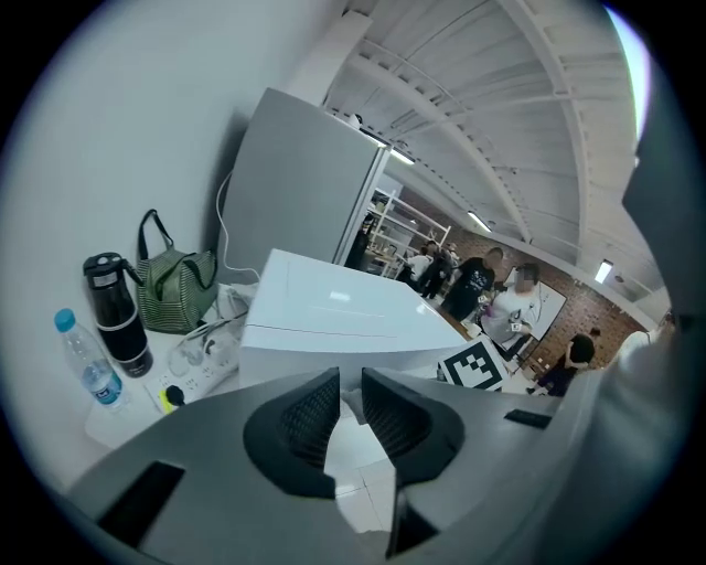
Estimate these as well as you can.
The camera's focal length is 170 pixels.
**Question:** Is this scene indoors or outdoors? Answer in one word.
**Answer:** Indoors

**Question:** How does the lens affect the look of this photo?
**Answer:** It is a wide fisheye view, with curved lines and dark, rounded corners.

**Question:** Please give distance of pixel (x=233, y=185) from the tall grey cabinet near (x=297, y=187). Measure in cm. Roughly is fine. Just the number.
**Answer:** 23

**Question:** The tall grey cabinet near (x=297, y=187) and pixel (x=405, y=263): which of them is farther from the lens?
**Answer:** pixel (x=405, y=263)

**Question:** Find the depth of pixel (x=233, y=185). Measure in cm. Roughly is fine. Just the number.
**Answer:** 47

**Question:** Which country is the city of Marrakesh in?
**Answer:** Morocco

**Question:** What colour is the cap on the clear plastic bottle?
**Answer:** Blue

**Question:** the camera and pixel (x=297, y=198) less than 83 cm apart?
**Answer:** Yes

